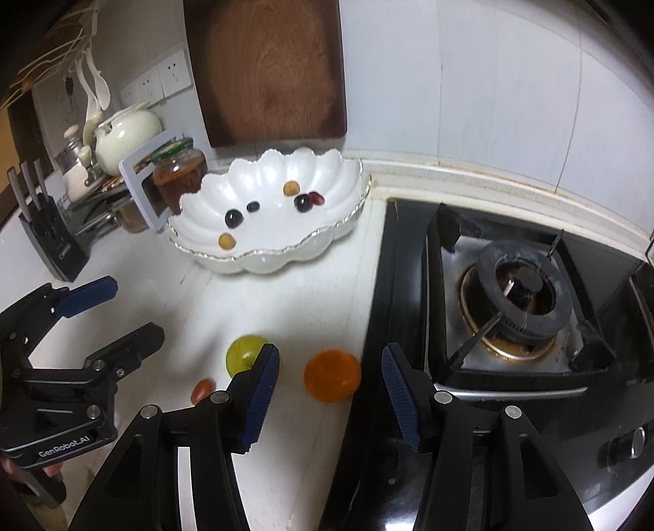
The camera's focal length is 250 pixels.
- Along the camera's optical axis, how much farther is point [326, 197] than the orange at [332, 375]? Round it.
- 20 cm.
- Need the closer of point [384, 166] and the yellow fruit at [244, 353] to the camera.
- The yellow fruit at [244, 353].
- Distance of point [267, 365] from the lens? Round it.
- 10 cm.
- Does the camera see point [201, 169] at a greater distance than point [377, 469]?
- Yes.
